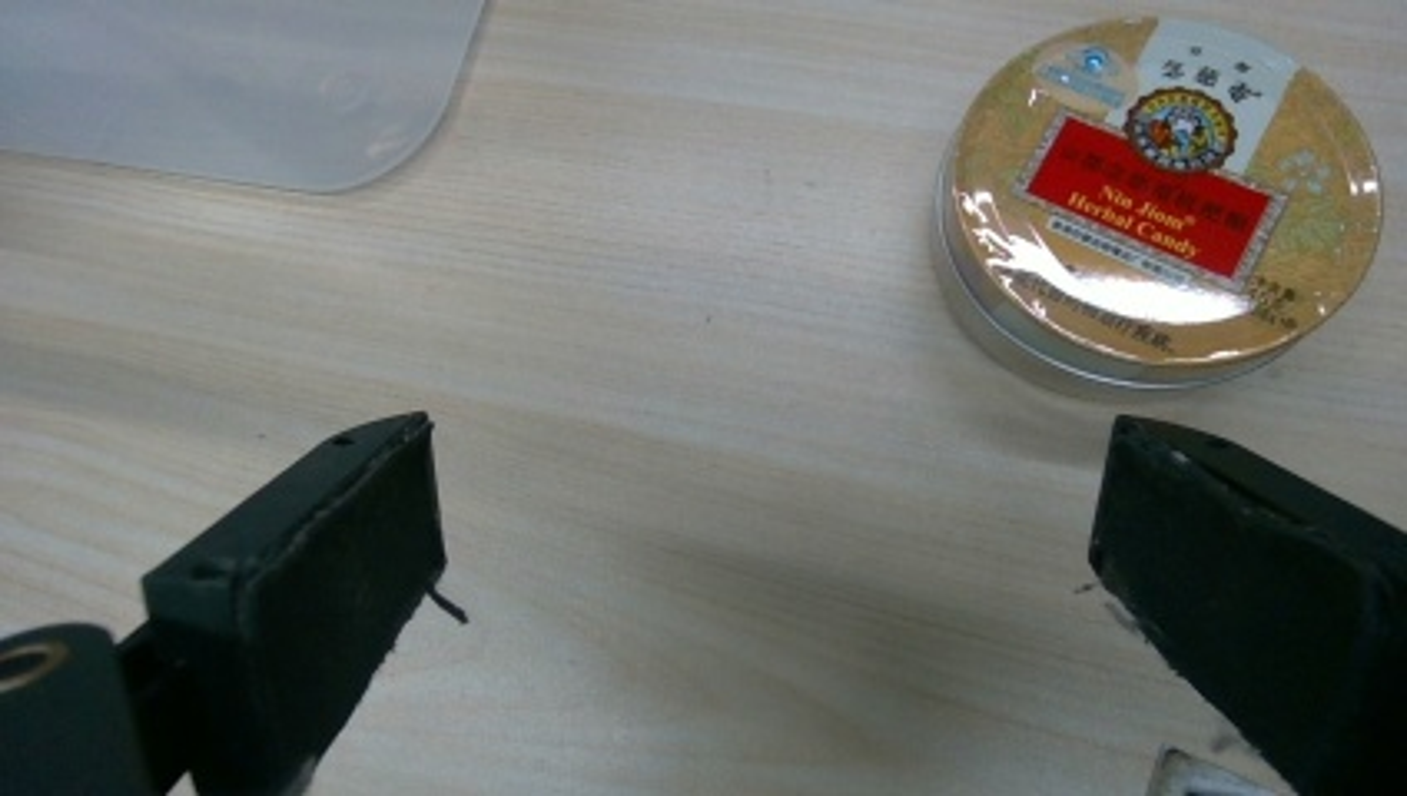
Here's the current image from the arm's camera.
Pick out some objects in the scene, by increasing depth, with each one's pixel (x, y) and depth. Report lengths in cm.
- round gold candy tin: [1129, 203], 12.5 cm
- white plastic object: [290, 94], 18.7 cm

